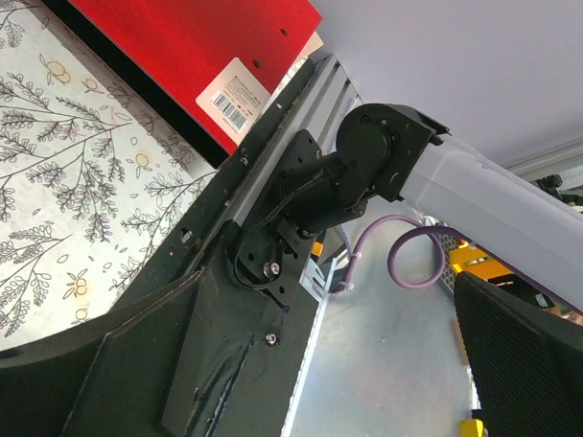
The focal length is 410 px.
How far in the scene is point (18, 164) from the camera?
0.750 ft

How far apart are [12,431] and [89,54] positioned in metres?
0.274

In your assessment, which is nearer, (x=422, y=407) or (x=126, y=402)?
(x=126, y=402)

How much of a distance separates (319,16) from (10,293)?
1.440 ft

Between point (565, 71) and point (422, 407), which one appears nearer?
point (422, 407)

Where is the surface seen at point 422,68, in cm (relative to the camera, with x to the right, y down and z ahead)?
(19.2, -22.0, 58.7)

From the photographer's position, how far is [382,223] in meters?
0.540

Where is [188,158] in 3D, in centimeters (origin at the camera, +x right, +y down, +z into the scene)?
(-7.6, -4.5, 32.2)

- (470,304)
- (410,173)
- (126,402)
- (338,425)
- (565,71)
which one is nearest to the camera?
(126,402)

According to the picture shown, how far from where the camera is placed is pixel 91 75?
0.917ft

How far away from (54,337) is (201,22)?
29.7 cm

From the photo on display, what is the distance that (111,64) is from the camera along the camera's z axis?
0.939 ft

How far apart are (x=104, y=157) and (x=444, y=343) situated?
53.3 centimetres

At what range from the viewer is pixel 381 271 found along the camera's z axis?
0.510 metres

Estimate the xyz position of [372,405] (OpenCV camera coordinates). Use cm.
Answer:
(8.2, 18.8, 40.4)

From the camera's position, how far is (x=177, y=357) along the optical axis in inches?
4.67

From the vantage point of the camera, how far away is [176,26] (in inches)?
12.07

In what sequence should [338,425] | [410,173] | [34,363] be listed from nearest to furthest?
1. [34,363]
2. [410,173]
3. [338,425]

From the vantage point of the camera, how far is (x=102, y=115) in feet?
0.904

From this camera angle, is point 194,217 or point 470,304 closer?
point 470,304

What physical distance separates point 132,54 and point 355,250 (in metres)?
0.292

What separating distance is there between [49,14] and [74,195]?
118mm

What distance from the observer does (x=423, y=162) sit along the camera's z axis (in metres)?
0.295
